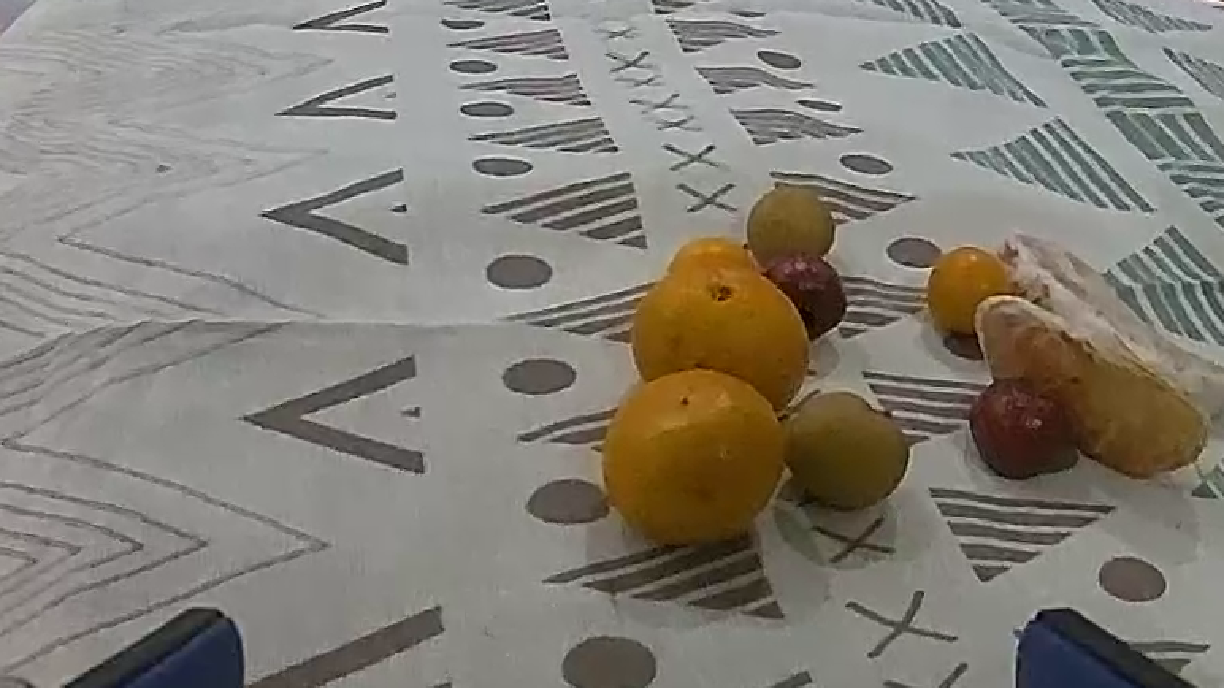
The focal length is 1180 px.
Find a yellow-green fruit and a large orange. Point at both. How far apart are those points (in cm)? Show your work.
Yellow-green fruit: pixel (847, 451), depth ≈ 26.4 cm
Large orange: pixel (688, 443), depth ≈ 24.4 cm
Gap in the image plane ≈ 3.7 cm
Depth gap = 26.4 − 24.4 = 2.0 cm
Straight-line distance = √(gap in the image plane² + depth gap²) = √(3.7² + 2.0²) = 4.2 cm
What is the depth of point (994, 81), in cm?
48.2
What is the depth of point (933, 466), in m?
0.29
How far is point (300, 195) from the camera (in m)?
0.35
